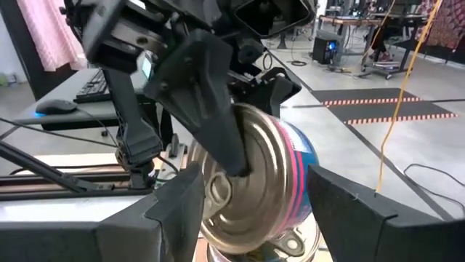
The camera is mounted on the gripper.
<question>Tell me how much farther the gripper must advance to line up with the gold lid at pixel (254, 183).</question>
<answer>I'd say 0.8 in.</answer>
